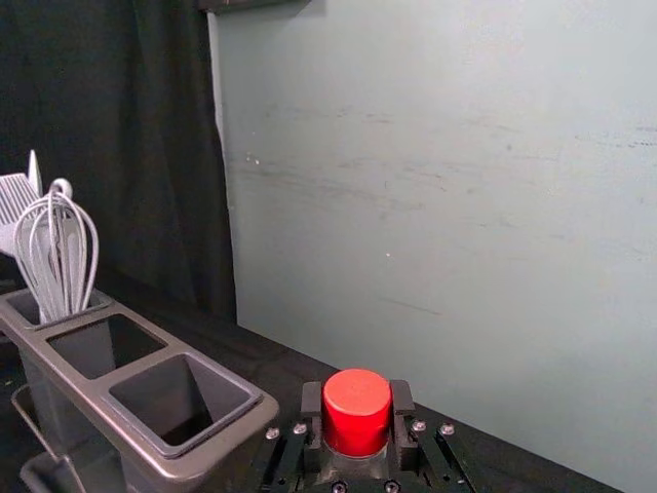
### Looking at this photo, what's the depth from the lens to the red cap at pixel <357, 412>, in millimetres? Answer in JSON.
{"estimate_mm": 140}

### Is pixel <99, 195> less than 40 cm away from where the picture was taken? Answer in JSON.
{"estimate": false}

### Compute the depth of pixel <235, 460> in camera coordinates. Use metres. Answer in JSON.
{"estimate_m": 0.170}

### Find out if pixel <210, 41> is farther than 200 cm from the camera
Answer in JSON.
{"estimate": false}

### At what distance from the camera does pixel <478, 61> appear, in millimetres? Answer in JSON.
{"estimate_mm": 583}

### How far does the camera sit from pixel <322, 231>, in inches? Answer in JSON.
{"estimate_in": 32.6}

